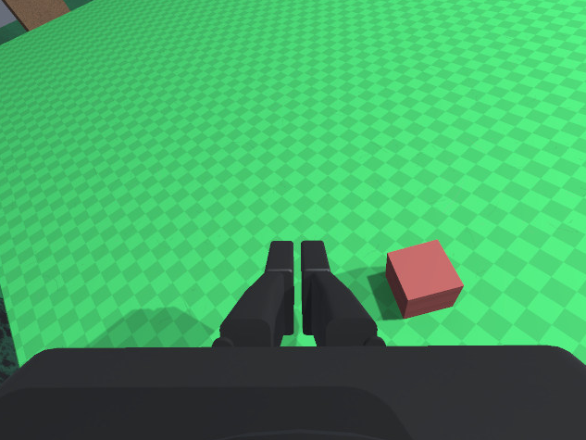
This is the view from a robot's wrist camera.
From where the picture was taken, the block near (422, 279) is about 15.3cm away.
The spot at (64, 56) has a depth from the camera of 46.6cm.
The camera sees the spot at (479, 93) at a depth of 25.7cm.
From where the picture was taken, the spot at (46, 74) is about 44.1cm away.
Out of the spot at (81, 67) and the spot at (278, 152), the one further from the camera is the spot at (81, 67).
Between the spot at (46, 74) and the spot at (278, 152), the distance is 39.6cm.
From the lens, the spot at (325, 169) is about 24.1cm away.
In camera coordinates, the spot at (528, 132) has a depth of 22.5cm.
